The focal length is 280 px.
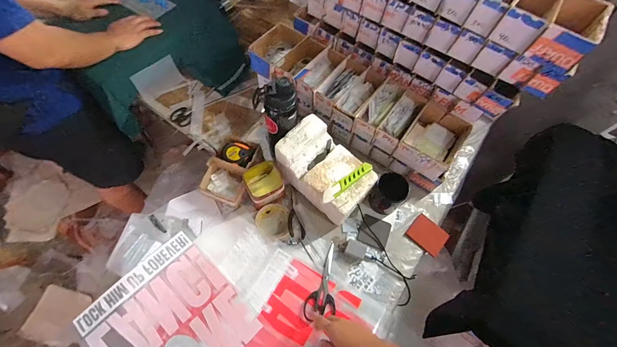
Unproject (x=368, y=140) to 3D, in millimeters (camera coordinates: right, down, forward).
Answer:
(160, -89, 762)

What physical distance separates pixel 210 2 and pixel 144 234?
88.2cm

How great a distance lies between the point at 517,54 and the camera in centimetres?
60.5

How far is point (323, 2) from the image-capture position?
0.801 metres

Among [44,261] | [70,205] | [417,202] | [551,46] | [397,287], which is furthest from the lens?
[70,205]

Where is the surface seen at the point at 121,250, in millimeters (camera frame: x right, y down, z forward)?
(-426, 175, 644)

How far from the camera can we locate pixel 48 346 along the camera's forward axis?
1.218 metres

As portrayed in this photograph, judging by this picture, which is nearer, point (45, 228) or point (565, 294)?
point (565, 294)

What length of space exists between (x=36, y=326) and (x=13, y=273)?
26.9cm

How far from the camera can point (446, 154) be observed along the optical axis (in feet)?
2.341

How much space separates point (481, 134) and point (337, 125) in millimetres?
517

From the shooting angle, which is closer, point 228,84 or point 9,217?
point 228,84

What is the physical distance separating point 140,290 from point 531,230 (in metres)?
1.199

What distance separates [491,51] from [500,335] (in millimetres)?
1024

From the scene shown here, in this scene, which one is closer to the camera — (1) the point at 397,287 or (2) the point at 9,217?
(1) the point at 397,287

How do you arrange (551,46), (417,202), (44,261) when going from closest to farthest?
(551,46)
(417,202)
(44,261)

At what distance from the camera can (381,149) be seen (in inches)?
30.15

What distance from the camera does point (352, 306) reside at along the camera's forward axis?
2.134ft

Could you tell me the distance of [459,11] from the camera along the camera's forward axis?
606 millimetres

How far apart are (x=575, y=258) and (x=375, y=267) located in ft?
2.281

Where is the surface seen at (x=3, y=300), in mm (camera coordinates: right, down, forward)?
(-1367, 569, 1269)

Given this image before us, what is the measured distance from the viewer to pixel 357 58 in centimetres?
84.0

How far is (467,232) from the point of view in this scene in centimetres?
122.5
